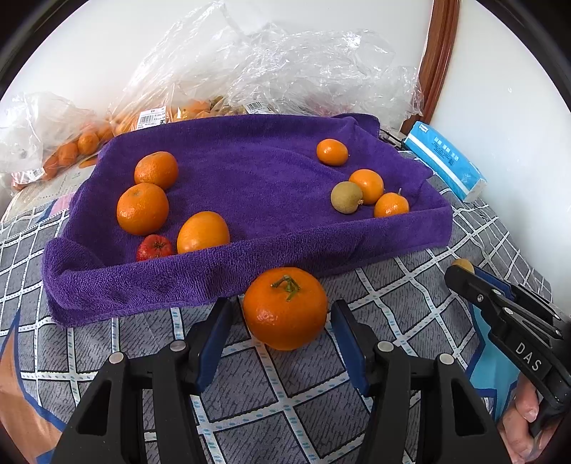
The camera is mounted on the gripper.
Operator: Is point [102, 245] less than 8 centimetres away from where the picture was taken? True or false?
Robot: false
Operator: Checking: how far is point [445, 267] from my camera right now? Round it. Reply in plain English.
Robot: Approximately 17 centimetres.
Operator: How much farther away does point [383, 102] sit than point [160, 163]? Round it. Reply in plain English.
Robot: 20 centimetres.
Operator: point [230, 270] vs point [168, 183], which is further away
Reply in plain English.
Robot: I'd go with point [168, 183].
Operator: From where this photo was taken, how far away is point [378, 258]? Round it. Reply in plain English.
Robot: Roughly 16 centimetres.
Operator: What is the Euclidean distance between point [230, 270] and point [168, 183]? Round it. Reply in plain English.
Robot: Best guess: 12 centimetres.
